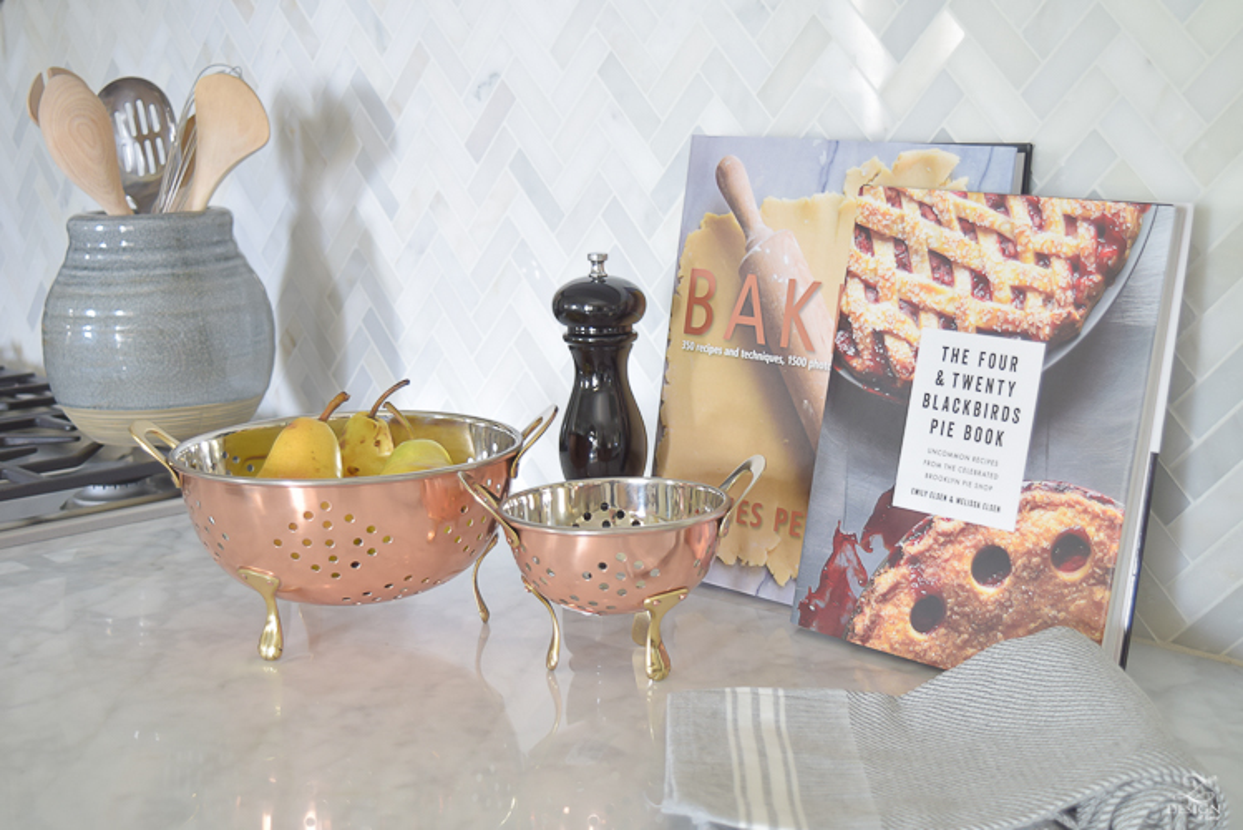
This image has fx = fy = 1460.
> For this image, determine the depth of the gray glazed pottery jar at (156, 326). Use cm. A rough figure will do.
105
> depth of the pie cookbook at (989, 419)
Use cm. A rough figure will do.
76
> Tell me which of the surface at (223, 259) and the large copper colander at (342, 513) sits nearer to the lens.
large copper colander at (342, 513)
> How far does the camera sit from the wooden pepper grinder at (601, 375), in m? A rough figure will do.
0.88
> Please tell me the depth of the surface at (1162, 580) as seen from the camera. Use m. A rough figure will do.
0.79
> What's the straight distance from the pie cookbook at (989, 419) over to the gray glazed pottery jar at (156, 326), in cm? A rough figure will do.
61
